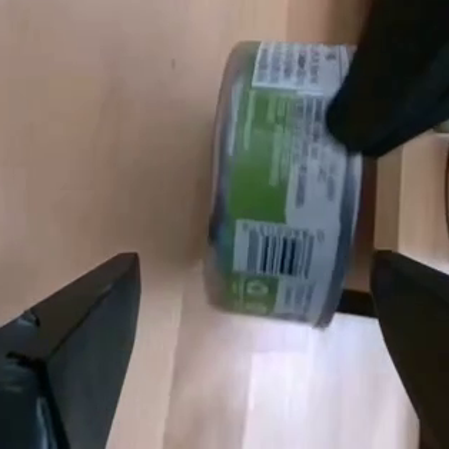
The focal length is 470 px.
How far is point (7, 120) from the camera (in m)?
0.120
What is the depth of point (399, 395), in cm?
34.1
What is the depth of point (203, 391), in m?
0.176
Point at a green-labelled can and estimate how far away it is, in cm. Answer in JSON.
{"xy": [283, 182], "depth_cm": 11.4}
